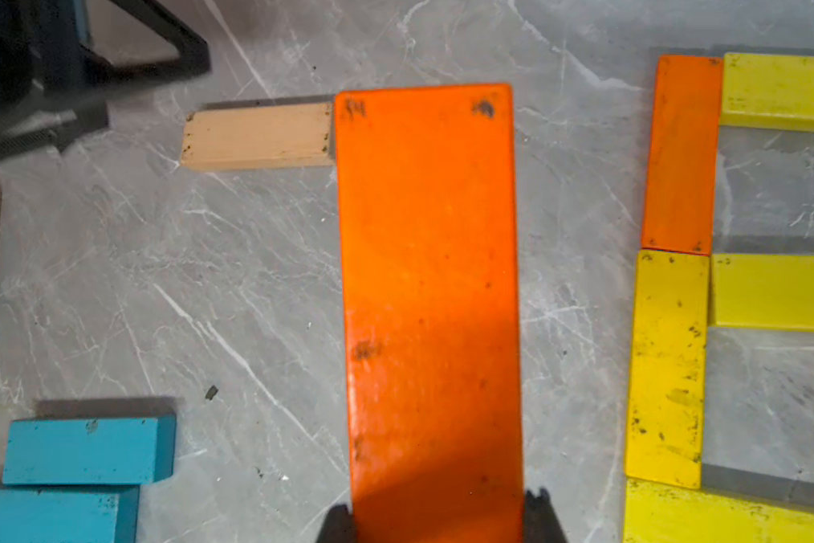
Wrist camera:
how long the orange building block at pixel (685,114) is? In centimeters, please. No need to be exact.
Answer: roughly 9 cm
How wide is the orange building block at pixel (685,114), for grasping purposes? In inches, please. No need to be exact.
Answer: roughly 1 in
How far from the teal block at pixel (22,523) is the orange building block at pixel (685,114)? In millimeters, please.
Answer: roughly 377 mm
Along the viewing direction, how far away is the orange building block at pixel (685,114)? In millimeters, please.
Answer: roughly 253 mm
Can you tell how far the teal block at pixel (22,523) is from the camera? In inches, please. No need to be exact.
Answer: roughly 11 in
